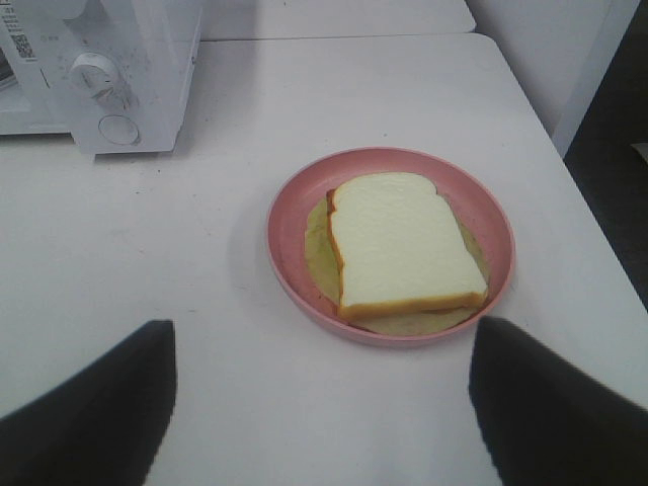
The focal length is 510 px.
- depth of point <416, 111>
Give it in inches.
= 22.9
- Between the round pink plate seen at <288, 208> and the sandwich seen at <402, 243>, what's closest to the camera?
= sandwich
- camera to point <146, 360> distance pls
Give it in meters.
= 0.099
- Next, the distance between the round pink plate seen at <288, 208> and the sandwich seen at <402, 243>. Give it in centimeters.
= 11.8
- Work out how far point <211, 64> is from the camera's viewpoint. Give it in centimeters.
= 64.9
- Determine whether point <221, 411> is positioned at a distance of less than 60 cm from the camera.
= yes
